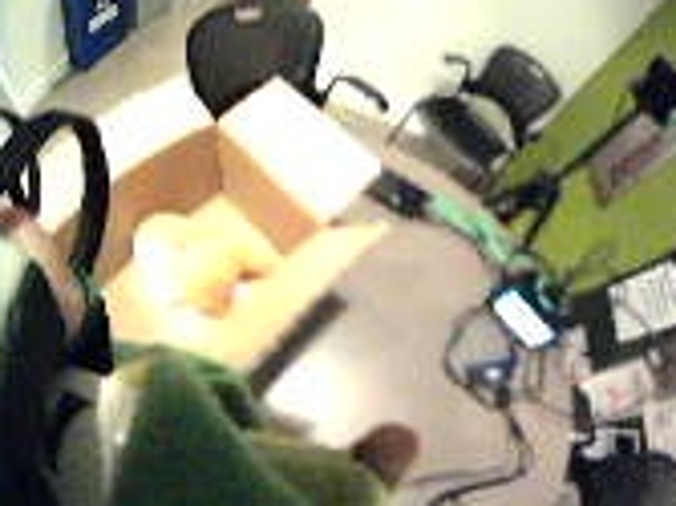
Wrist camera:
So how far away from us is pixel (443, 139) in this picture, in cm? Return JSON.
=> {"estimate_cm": 119.4}
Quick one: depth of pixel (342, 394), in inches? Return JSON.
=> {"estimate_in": 17.2}
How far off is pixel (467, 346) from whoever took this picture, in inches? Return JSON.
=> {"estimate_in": 19.9}
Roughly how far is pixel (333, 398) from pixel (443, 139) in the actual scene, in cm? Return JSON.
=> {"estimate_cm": 107.8}
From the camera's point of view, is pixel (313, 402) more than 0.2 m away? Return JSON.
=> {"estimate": true}
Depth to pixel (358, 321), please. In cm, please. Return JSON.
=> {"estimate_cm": 48.4}
